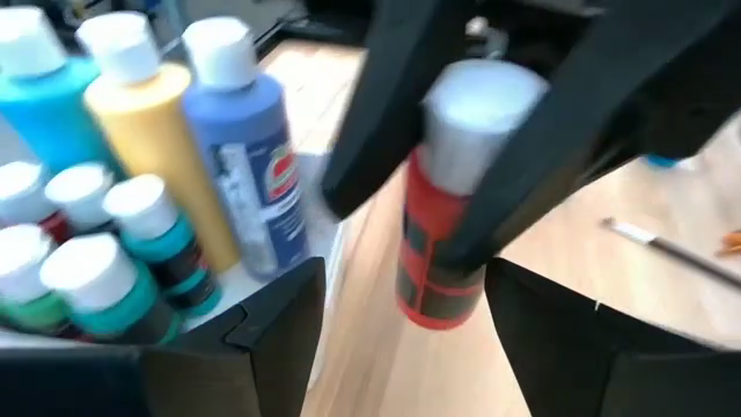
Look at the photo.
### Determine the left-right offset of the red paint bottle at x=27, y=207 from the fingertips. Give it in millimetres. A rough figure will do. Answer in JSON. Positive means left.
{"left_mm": 182}

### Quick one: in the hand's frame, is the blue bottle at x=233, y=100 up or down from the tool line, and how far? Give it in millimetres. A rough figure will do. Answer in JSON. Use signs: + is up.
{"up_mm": 45}

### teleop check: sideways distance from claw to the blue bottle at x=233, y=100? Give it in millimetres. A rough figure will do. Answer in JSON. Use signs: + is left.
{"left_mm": 76}

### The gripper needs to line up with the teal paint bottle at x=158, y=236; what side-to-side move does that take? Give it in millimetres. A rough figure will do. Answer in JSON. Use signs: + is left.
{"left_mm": 120}

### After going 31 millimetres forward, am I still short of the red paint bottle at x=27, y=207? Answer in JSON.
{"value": true}

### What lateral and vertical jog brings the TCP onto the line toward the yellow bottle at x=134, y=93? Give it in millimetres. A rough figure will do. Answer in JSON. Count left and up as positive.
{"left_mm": 124, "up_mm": 48}

